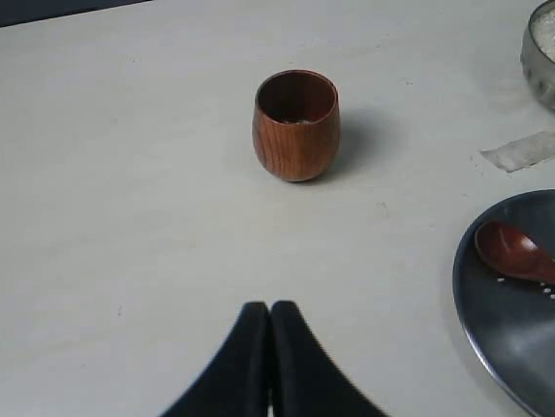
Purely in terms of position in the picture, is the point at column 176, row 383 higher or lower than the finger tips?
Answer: Lower.
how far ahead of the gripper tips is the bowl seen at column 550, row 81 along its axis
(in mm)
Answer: 350 mm.
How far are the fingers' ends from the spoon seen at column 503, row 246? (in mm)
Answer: 304 mm.
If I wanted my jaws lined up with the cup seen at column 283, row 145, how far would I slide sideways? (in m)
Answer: Right: 0.014 m.
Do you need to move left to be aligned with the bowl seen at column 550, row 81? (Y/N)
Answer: N.
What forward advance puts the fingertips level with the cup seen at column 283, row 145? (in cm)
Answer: 26.9 cm.
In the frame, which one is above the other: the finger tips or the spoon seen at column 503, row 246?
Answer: The spoon seen at column 503, row 246.
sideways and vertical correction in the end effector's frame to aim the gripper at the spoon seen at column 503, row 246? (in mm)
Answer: Right: 180 mm / down: 81 mm.
